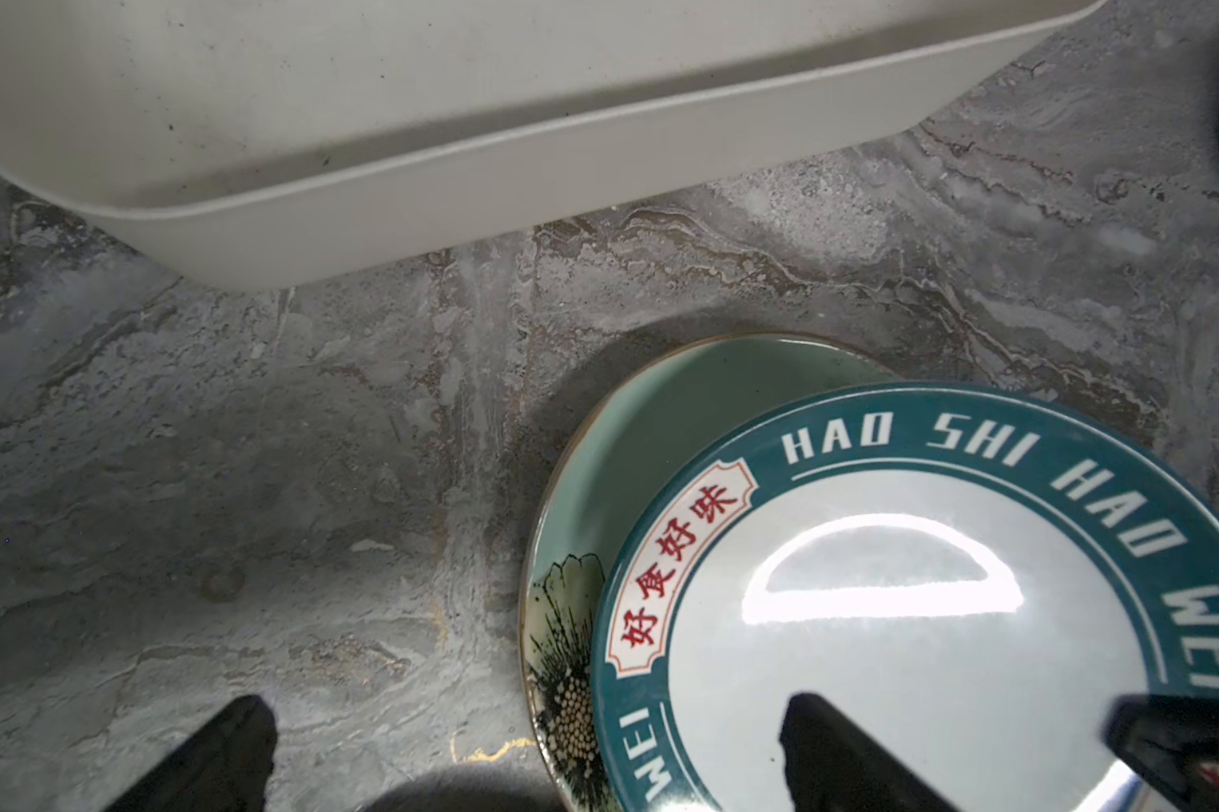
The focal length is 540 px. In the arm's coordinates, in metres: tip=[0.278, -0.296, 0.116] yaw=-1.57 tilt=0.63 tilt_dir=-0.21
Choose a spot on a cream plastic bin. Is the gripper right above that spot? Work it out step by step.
Cream plastic bin: at (290, 129)
Where the gripper would land: (483, 620)
Offset right in the image: about -0.075 m
Offset up in the image: about 0.172 m
Image right, in the arm's axes = (cos(yaw), sin(yaw)) = (cos(-1.57), sin(-1.57)) = (0.001, -1.000)
Image up, in the arm's axes = (-sin(yaw), cos(yaw)) = (1.000, 0.001)
Move = offset right * image right + offset up * image up = -0.075 * (0.001, -1.000) + 0.172 * (1.000, 0.001) = (0.172, 0.075) m
Goal = tip + move = (0.278, -0.296) + (0.172, 0.075) = (0.450, -0.221) m
Length of the move = sqrt(0.172^2 + 0.075^2) = 0.188 m
Lined up (within 0.02 m)? 0.188 >= 0.02, so no
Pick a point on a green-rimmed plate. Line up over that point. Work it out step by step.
Green-rimmed plate: at (577, 545)
Where the gripper would land: (483, 620)
Offset right in the image: about 0.032 m
Offset up in the image: about 0.026 m
Image right, in the arm's axes = (cos(yaw), sin(yaw)) = (cos(-1.57), sin(-1.57)) = (0.001, -1.000)
Image up, in the arm's axes = (-sin(yaw), cos(yaw)) = (1.000, 0.001)
Move = offset right * image right + offset up * image up = 0.032 * (0.001, -1.000) + 0.026 * (1.000, 0.001) = (0.026, -0.032) m
Goal = tip + move = (0.278, -0.296) + (0.026, -0.032) = (0.304, -0.328) m
Length of the move = sqrt(0.026^2 + (-0.032)^2) = 0.041 m
Lined up before the move (within 0.02 m)? 0.041 >= 0.02, so no
